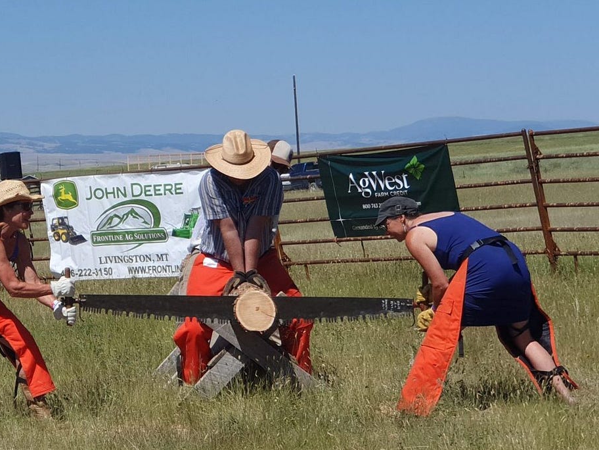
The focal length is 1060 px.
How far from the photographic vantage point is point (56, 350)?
9784 millimetres

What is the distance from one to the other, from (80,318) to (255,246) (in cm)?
414

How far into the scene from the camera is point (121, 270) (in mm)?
13552

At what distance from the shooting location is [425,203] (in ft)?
40.6

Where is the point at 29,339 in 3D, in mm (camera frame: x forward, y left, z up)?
(7397, 1892, -800)

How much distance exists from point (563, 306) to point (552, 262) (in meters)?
2.22

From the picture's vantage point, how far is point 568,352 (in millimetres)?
8434

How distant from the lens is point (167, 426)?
716 cm

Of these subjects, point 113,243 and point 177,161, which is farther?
point 177,161

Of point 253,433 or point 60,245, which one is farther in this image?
point 60,245

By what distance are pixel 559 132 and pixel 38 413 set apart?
6.93 m

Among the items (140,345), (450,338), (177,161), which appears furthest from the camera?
(177,161)

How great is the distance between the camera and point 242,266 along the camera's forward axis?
7.38 meters

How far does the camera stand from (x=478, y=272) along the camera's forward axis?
6622mm

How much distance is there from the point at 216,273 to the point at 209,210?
0.48 m

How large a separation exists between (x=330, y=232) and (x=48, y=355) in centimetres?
1756

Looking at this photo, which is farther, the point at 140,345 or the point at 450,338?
the point at 140,345

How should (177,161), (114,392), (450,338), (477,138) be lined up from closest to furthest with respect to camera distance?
(450,338)
(114,392)
(477,138)
(177,161)

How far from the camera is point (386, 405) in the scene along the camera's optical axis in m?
7.07

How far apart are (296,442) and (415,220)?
5.19ft

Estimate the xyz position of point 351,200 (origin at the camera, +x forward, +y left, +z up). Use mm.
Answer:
(12835, -623, 290)

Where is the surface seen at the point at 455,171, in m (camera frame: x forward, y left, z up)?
(66.70, -9.79, 3.36)

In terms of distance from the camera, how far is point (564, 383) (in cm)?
689
